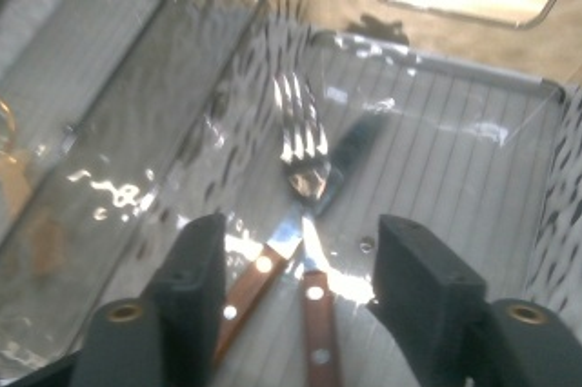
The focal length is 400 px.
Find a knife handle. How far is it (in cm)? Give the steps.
Location: (322, 357)
Endpoints: (306, 355), (337, 352)
Size in the image = √((337 - 306)² + (355 - 352)²) = 31 px
True size ≈ 1.3 cm
Distance = focal length · true size / size in the image = 400 · 1.3 / 31 = 16.8 cm
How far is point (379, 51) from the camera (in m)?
0.24
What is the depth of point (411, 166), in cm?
21.3
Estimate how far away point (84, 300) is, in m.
0.19
